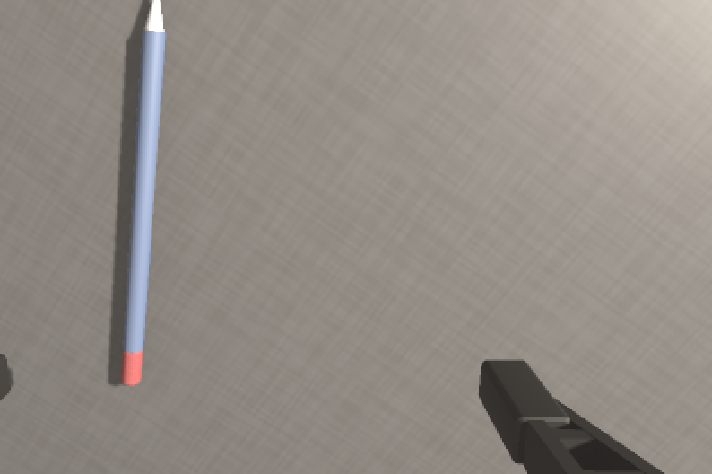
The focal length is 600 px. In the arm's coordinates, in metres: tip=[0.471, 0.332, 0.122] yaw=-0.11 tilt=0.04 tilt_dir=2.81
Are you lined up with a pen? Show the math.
Pen: pixel (142, 191)
Going straight down, the gripper lands at: (289, 217)
Gap right in the image ≈ -0.050 m
Gap up in the image ≈ 0.010 m
Image right, in the arm's axes = (cos(yaw), sin(yaw)) = (cos(-0.11), sin(-0.11)) = (0.994, -0.110)
Image up, in the arm's axes = (-sin(yaw), cos(yaw)) = (0.110, 0.994)
Move = gap right × image right + gap up × image up = -0.050 × (0.994, -0.110) + 0.010 × (0.110, 0.994) = (-0.049, 0.015) m
Target = tip + move = (0.471, 0.332) + (-0.049, 0.015) = (0.422, 0.347) m
Distance to move = √((-0.049)² + 0.015²) = 0.051 m
Lined up (within 0.02 m)? 0.051 ≥ 0.02, so no
